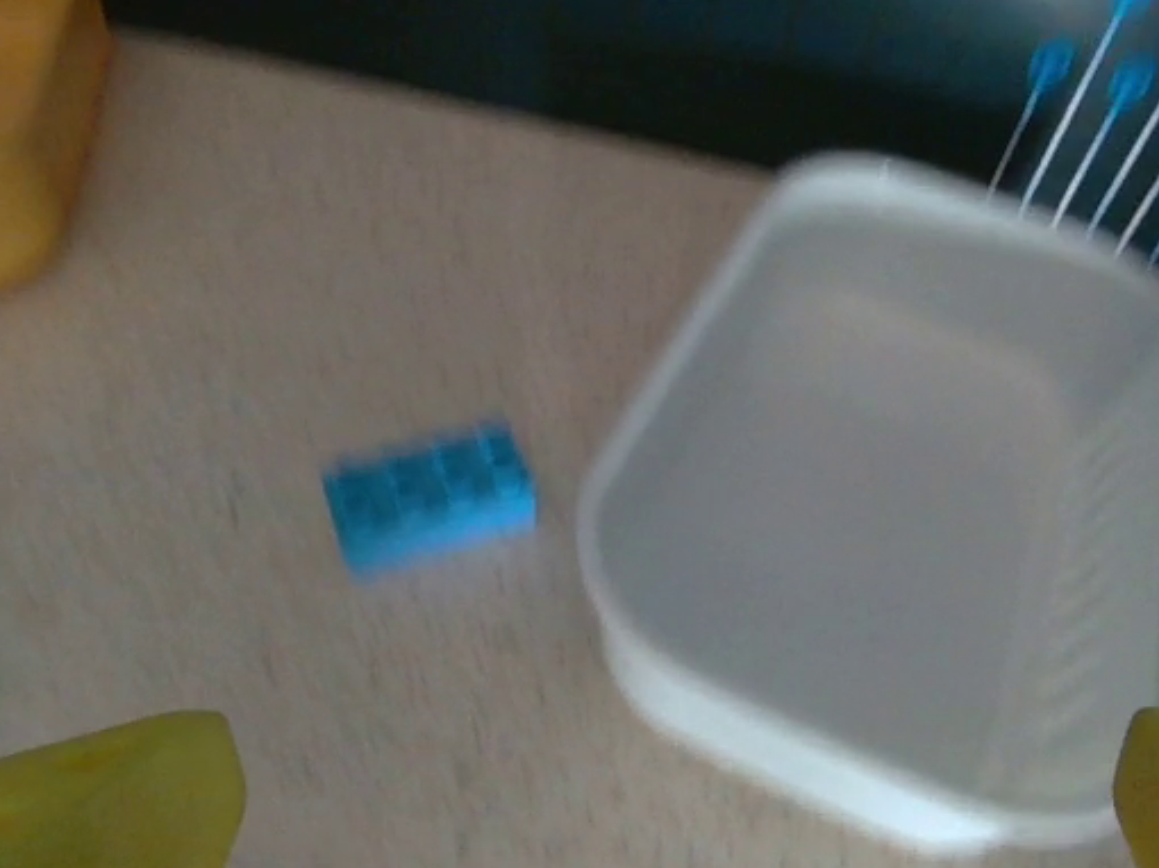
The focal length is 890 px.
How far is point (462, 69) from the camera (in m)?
0.457
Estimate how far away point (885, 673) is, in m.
0.289
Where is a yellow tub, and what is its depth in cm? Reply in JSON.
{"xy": [19, 35], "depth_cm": 43.9}
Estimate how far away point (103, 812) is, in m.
0.073
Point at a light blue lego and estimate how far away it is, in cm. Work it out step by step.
Pixel: (410, 505)
Endpoints: (334, 526), (526, 469)
Size in pixels = √((526 − 334)² + (526 − 469)²) = 200 px
True size ≈ 6.2 cm
Distance from the camera = focal length × true size ÷ size in pixels = 890 × 6.2 ÷ 200 = 27.6 cm
